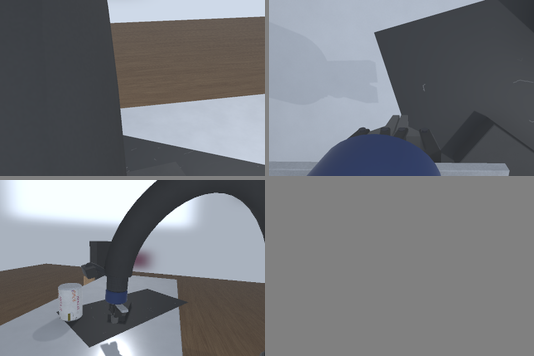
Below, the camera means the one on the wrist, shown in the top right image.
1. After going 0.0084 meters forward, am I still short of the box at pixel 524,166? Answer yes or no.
yes
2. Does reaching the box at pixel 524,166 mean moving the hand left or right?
right
